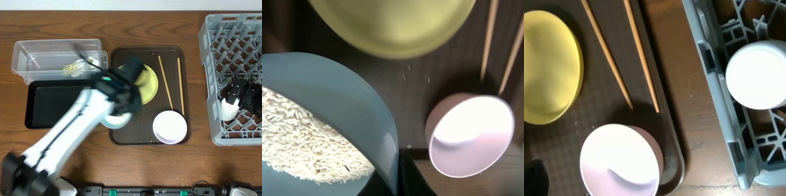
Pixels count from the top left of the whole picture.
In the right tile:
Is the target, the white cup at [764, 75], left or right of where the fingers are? right
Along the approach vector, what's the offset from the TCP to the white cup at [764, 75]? ~4.9 in
